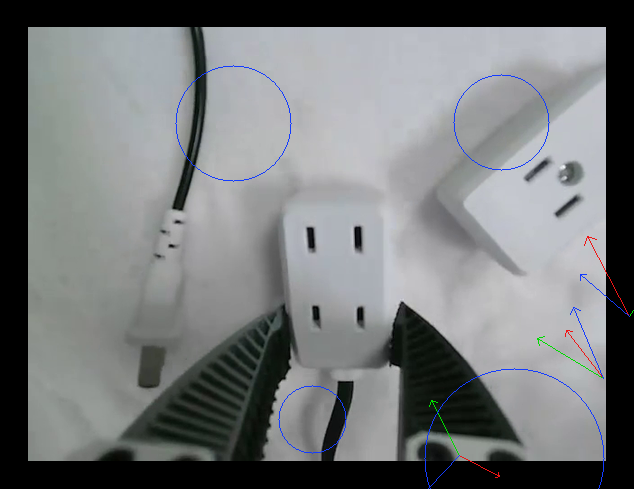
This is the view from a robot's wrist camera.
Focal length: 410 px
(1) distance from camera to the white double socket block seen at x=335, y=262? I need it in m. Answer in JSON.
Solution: {"estimate_m": 0.105}
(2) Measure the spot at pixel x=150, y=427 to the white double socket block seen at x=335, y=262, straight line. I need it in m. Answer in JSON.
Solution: {"estimate_m": 0.055}
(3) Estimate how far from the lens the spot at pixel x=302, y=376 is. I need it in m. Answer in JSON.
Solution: {"estimate_m": 0.129}
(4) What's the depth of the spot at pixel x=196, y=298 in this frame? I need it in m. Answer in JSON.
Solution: {"estimate_m": 0.117}
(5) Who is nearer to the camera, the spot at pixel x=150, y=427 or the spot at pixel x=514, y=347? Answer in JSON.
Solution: {"estimate": "spot at pixel x=150, y=427"}
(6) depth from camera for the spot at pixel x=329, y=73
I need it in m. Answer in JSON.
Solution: {"estimate_m": 0.096}
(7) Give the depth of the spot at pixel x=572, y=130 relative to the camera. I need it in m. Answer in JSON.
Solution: {"estimate_m": 0.092}
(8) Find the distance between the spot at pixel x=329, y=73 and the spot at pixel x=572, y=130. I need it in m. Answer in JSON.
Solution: {"estimate_m": 0.056}
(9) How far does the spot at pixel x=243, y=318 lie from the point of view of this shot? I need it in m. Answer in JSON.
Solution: {"estimate_m": 0.120}
